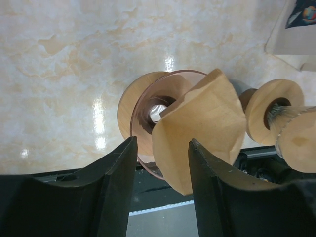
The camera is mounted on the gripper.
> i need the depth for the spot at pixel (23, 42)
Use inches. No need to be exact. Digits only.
12
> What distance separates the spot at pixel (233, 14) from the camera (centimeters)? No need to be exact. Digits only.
40
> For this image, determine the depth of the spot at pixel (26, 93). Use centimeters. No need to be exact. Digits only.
33
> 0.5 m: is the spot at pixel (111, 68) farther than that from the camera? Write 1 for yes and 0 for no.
0
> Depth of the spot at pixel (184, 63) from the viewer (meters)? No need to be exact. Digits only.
0.40
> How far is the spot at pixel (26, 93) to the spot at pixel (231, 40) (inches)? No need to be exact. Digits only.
17
